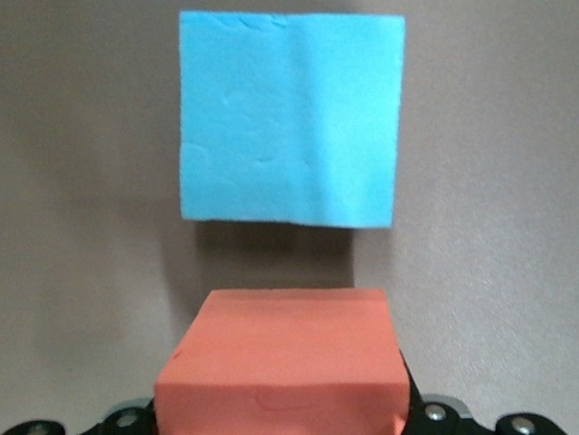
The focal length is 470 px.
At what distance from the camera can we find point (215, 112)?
0.430 feet

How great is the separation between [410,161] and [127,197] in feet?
0.385

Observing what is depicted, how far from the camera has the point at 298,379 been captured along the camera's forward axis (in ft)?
0.369

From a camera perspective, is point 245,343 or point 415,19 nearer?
point 245,343

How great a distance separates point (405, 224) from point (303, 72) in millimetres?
87

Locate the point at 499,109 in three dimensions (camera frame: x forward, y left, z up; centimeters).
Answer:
(17.5, -8.3, 4.2)

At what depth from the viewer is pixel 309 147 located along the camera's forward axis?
12.9cm

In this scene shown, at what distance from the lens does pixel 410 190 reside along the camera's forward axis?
18.5 centimetres

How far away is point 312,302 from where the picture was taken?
159 mm

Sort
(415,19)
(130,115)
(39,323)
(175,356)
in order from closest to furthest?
1. (175,356)
2. (415,19)
3. (130,115)
4. (39,323)

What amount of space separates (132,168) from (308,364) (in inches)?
4.66

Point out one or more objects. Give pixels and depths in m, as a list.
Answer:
- orange block (281, 388): 0.111 m
- light blue block (291, 117): 0.128 m

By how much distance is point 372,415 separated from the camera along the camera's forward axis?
0.110 meters

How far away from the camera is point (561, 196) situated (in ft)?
0.586

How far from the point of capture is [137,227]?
0.659 ft

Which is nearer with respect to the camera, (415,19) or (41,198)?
(415,19)

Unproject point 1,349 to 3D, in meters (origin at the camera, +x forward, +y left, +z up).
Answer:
(0.217, 0.127, -0.058)

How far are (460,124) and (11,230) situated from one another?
19.3 cm
